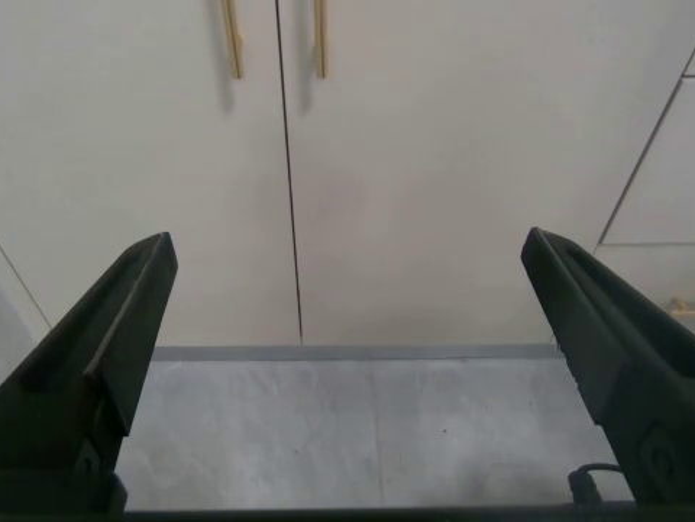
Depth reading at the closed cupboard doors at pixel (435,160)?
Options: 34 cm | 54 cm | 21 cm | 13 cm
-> 54 cm
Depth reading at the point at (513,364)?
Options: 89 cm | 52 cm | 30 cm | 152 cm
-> 89 cm
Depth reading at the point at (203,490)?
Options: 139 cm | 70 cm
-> 70 cm
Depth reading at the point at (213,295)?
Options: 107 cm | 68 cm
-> 68 cm
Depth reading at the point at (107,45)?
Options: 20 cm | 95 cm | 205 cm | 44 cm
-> 44 cm
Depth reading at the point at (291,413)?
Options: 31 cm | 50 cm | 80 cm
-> 80 cm
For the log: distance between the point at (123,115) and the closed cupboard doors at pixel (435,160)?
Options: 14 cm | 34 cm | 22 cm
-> 34 cm
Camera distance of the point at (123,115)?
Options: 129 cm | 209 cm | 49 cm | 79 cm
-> 49 cm
